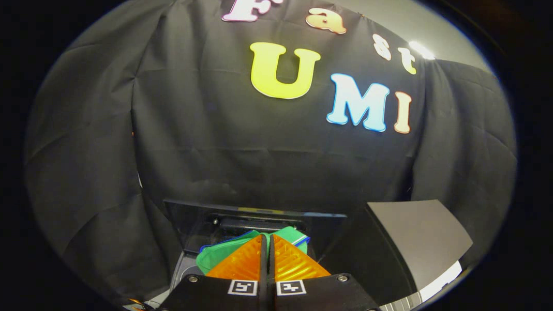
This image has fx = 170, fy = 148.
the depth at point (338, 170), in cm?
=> roughly 87.6 cm
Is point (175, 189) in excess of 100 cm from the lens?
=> no
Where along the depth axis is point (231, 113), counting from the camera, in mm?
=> roughly 702 mm
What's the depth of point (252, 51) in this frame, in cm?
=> roughly 63.0 cm
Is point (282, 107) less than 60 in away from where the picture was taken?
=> yes
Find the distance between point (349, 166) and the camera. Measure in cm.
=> roughly 87.7 cm
